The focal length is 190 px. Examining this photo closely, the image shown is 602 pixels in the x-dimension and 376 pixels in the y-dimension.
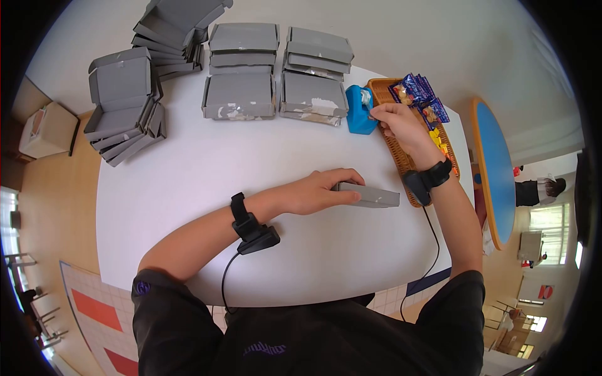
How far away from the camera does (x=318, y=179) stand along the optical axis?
29.7cm

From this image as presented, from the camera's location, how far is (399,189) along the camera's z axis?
421 mm

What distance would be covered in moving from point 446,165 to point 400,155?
0.15 m

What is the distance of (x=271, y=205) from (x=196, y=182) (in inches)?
6.62

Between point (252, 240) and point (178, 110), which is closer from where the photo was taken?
point (252, 240)

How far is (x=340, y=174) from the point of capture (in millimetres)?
309

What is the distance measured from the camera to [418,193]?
11.65 inches

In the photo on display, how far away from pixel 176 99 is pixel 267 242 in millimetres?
370

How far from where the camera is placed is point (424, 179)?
0.931 feet

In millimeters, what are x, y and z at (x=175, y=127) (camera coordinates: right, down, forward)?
(-250, -144, 330)

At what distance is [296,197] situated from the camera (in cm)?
28.0

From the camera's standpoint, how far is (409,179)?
0.29 m

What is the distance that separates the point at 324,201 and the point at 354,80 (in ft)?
1.21

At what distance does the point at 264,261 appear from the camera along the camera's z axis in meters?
0.33

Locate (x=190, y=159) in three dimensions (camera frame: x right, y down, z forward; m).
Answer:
(-0.203, -0.070, 0.330)

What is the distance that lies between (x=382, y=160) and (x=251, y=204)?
1.062ft

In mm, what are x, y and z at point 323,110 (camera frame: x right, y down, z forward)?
(54, -165, 345)

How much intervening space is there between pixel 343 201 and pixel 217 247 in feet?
0.65

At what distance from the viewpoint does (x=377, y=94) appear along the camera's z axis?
0.43 meters
